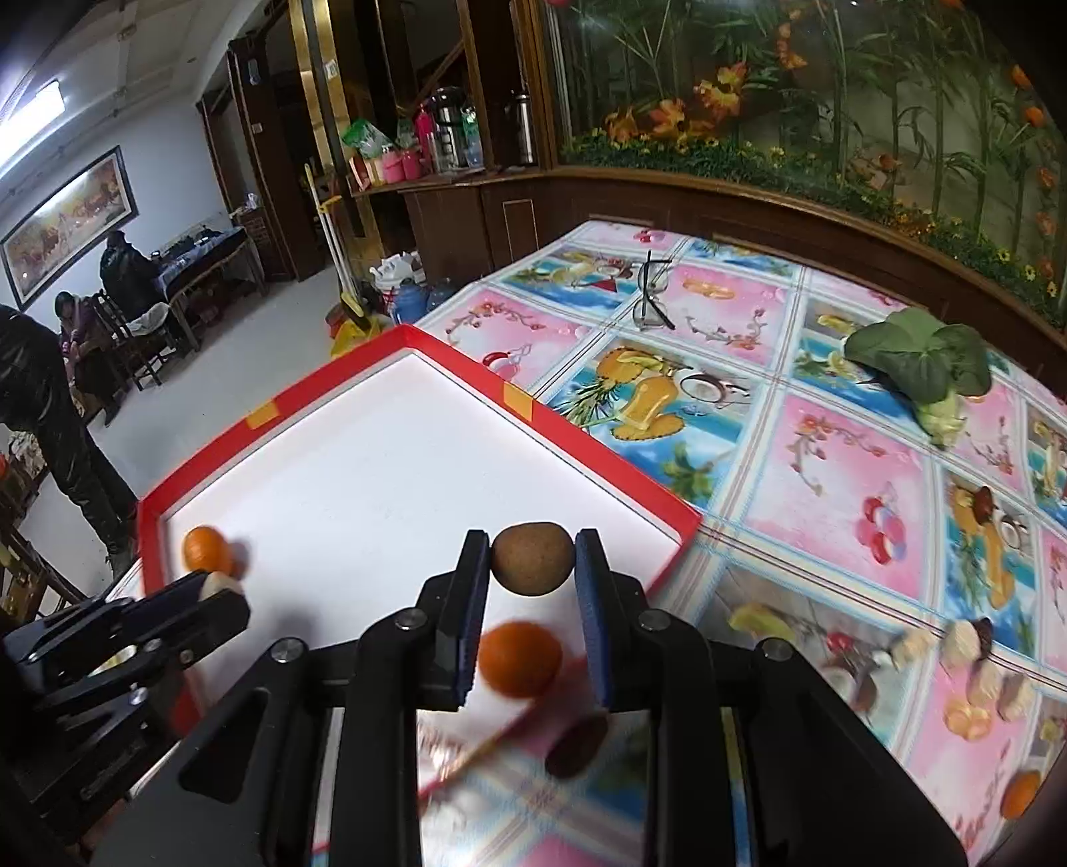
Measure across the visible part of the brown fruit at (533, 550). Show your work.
Actual size ≈ 2.1 cm
Opposite edges: (533, 522), (533, 595)
Apparent size = 595 - 522 = 73 px
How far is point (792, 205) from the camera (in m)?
0.72
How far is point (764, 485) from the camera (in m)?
0.20
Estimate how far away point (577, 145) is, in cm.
104.5
